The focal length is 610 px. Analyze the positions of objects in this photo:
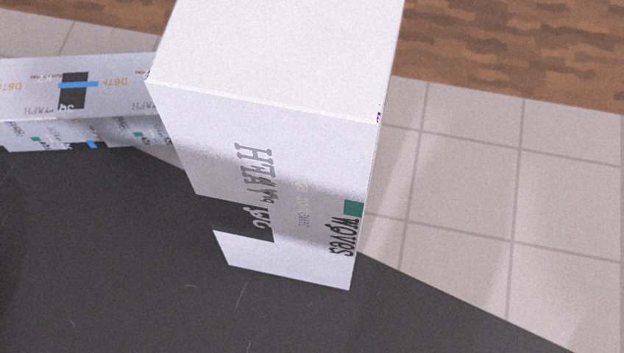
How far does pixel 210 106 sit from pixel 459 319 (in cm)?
19.4

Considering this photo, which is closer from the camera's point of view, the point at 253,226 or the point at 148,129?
the point at 253,226

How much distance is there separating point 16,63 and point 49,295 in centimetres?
12.7

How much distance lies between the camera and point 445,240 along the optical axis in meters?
0.323

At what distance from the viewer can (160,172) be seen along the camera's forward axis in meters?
0.342

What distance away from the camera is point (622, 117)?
13.94 inches

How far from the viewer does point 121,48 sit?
0.378 m

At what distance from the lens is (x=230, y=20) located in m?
0.171

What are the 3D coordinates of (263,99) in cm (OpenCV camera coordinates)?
(-1.3, -2.0, 16.0)

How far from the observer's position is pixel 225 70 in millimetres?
164

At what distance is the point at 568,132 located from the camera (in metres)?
0.350

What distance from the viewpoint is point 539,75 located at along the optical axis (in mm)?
1439

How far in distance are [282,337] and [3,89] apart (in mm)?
198

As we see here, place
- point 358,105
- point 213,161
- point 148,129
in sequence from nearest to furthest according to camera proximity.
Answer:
point 358,105
point 213,161
point 148,129

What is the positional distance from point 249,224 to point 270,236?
0.013 metres

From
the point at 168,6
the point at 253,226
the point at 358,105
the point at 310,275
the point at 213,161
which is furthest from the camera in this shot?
the point at 168,6

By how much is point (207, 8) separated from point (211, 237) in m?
0.174

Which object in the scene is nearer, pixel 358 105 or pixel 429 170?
pixel 358 105

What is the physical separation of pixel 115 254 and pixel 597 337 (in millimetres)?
249

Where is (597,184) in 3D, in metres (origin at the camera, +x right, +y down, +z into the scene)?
(0.158, 0.004, 0.336)

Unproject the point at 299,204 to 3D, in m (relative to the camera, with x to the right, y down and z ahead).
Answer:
(-0.005, 0.010, 0.219)

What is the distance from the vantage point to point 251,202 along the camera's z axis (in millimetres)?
228

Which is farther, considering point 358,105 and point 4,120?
point 4,120
